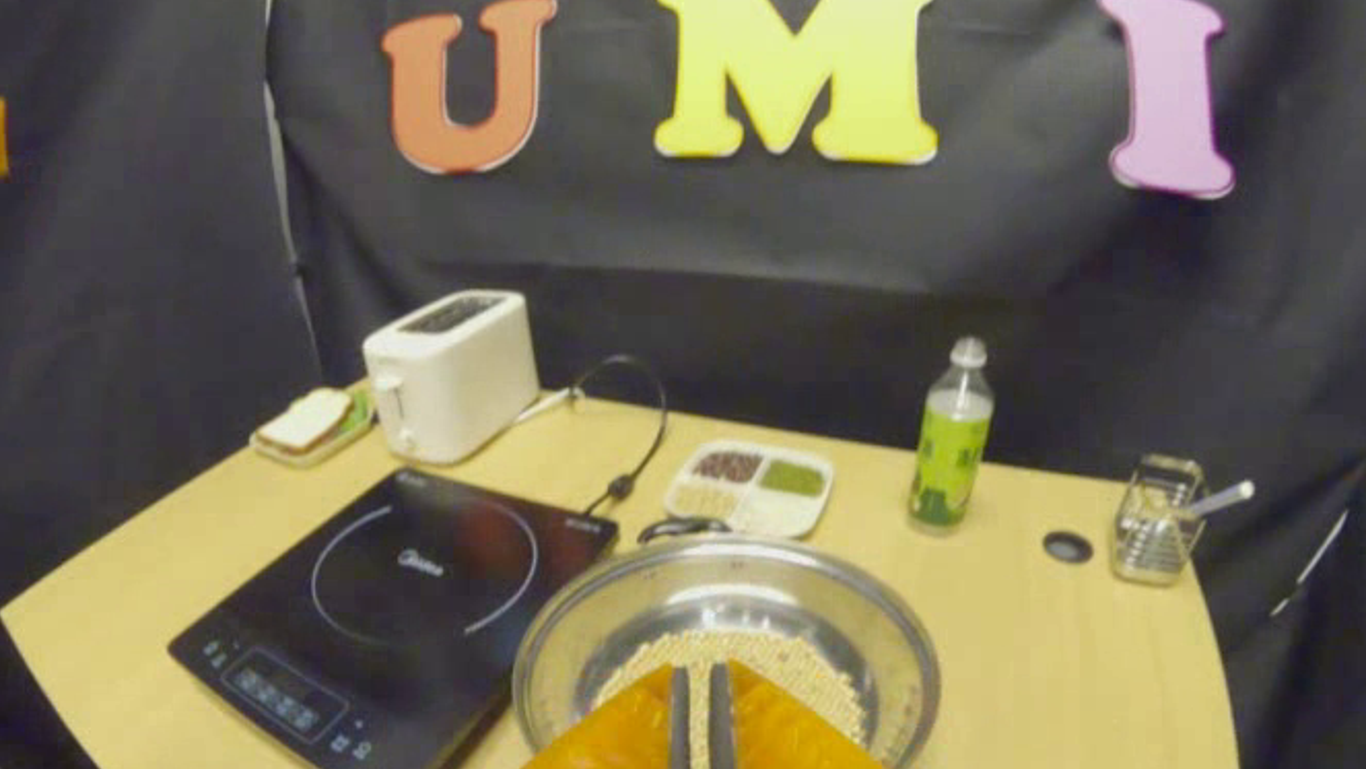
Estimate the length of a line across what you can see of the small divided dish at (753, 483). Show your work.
True size ≈ 16.2 cm
Edges: (677, 473), (825, 502)
Size in the image = sqrt((825 - 677)^2 + (502 - 473)^2) = 151 px
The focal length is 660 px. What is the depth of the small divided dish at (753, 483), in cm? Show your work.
Depth = focal length * true size / size in the image = 660 * 16.2 / 151 = 70.8 cm
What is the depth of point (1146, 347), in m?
0.695
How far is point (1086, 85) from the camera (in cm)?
59.4
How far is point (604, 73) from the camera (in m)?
0.782
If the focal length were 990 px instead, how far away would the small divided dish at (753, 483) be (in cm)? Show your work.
Depth = focal length * true size / size in the image = 990 * 16.2 / 151 = 106.2 cm
